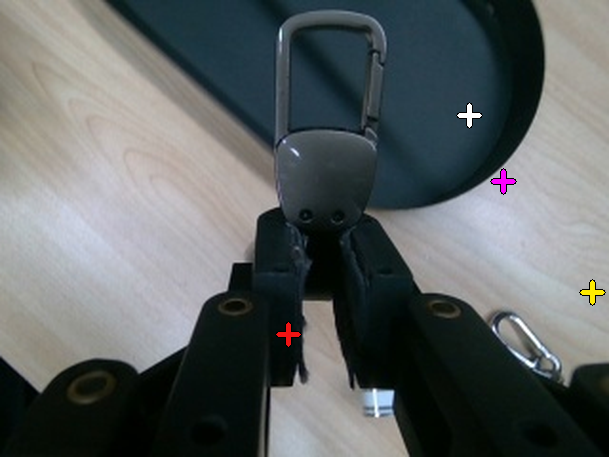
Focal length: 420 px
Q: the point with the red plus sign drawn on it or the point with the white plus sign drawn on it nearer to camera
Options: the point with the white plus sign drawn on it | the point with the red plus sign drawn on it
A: the point with the red plus sign drawn on it
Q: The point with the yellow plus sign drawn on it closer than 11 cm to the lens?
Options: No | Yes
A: No
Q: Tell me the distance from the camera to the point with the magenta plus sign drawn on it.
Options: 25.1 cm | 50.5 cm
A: 25.1 cm
